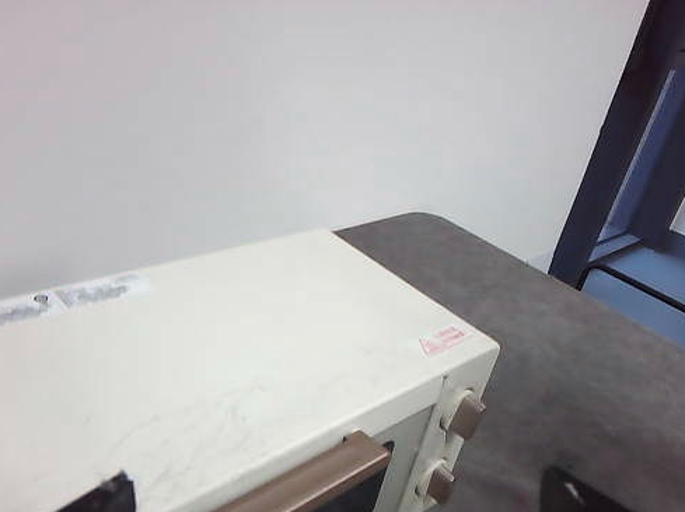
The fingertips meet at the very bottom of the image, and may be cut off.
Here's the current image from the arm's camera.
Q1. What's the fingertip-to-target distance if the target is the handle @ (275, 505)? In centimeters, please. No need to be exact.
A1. 21 cm

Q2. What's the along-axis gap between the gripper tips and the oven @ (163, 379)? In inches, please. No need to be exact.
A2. 9 in

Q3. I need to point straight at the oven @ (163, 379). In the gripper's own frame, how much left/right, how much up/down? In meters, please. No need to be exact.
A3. Left: 0.10 m; down: 0.08 m

